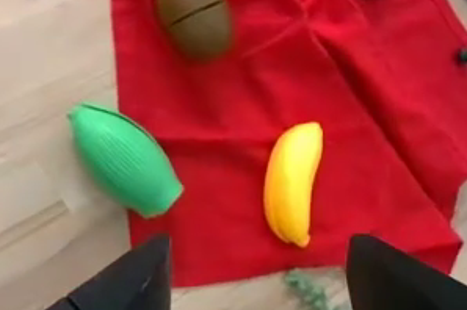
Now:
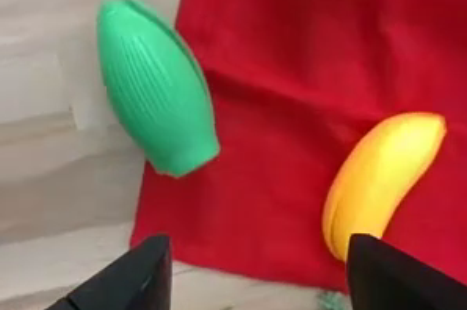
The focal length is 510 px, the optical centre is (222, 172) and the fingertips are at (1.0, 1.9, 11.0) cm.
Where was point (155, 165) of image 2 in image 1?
[142, 211]
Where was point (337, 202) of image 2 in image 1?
[272, 200]
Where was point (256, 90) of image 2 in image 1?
[190, 142]
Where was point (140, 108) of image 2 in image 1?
[120, 173]
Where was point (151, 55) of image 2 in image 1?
[118, 133]
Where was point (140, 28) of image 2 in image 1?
[103, 119]
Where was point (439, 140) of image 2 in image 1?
[321, 137]
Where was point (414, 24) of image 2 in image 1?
[276, 68]
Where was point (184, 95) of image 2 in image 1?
[148, 155]
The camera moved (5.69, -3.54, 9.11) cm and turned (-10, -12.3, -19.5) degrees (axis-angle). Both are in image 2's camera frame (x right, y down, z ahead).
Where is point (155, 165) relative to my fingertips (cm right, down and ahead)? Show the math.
Match in image 1: (142, 211)
Lens distortion: small
With the camera's turn undone = (142, 211) rotated by (10, 12.3, 19.5) degrees = (257, 113)
Parallax in x = 257 − 155 = 102 px
Pixels from centre = 257 − 222 = 35 px
Depth = (focal length × move right − pixels from centre × move ahead) ÷ parallax = (510 × 5.69 − 35 × 9.11) ÷ 102 = (2901.9 − 318.85) ÷ 102 = 2583.05 ÷ 102 = 25.3 cm
Right of the camera = (x − centre x) × depth ÷ focal length = (155 − 222) × 25.3 ÷ 510 = -3.3 cm
Down from the camera = (y − centre y) × depth ÷ focal length = (165 − 172) × 25.3 ÷ 510 = -0.3 cm
Offset = (right, down, depth) − fingertips = (-3.3, -0.3, 25.3) − (1.0, 1.9, 11.0) = (-4.3, -2.2, 14.3) cm
Between the fingers? no
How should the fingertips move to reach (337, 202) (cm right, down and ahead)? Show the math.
Match in image 1: (272, 200)
Lens distortion: small
With the camera's turn undone = (272, 200) rotated by (10, 12.3, 19.5) degrees = (387, 146)
Parallax in y = 146 − 202 = -56 px
Pixels from centre = 146 − 172 = -26 px
Depth = (focal length × move down − pixels from centre × move ahead) ÷ parallax = (510 × (-3.54) − (-26) × 9.11) ÷ (-56) = (-1805.4 − (-236.86)) ÷ (-56) = -1568.54 ÷ (-56) = 28.0 cm
Right of the camera = (x − centre x) × depth ÷ focal length = (337 − 222) × 28.0 ÷ 510 = 6.3 cm
Down from the camera = (y − centre y) × depth ÷ focal length = (202 − 172) × 28.0 ÷ 510 = 1.6 cm
Offset = (right, down, depth) − fingertips = (6.3, 1.6, 28.0) − (1.0, 1.9, 11.0) = (5.3, -0.3, 17.0) cm
Between the fingers? no
